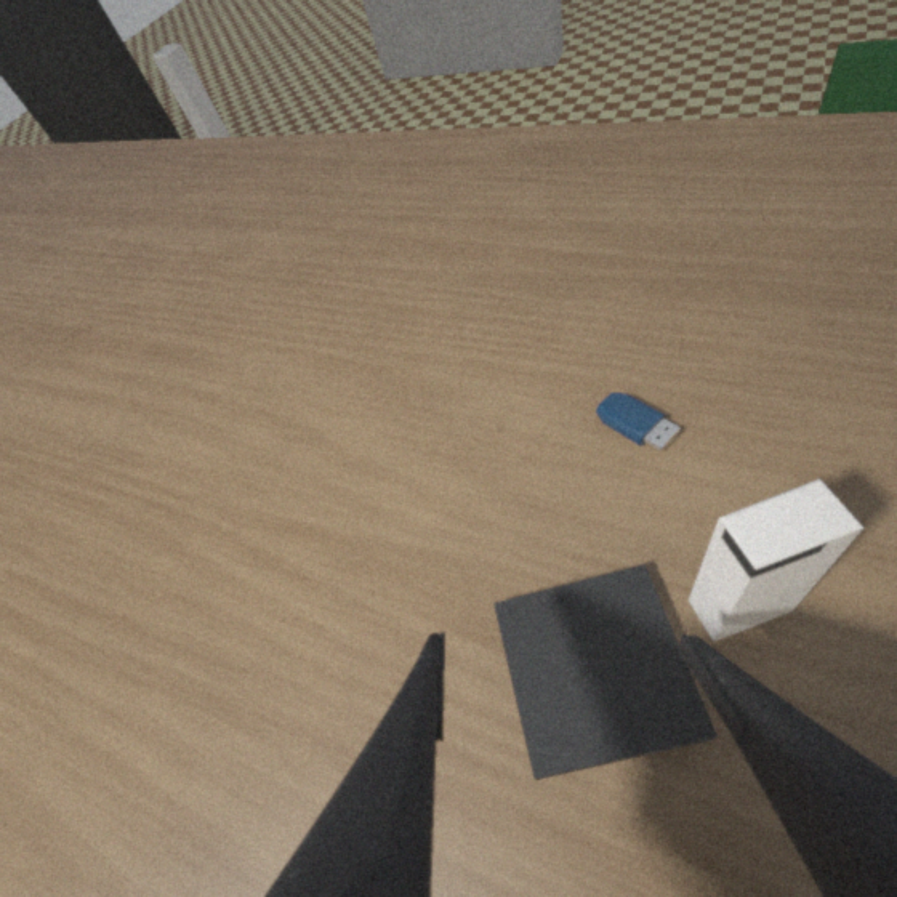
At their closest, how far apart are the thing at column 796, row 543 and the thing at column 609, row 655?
12 millimetres.

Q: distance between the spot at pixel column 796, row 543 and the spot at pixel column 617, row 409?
119 millimetres.

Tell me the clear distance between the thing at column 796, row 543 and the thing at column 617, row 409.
63 millimetres.

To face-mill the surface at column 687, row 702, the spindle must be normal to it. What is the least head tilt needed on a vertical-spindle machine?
0°.

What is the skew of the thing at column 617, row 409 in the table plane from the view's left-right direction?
48°.

